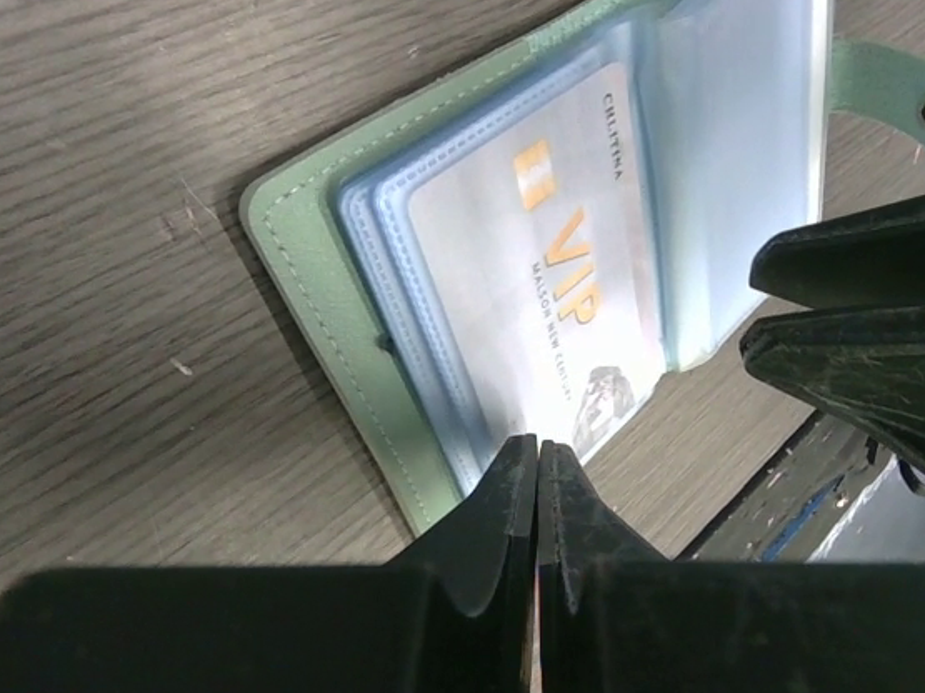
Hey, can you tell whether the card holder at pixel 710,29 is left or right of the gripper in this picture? right
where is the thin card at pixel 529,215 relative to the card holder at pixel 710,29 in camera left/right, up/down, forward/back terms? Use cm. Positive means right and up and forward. [-3.6, -4.0, -1.0]
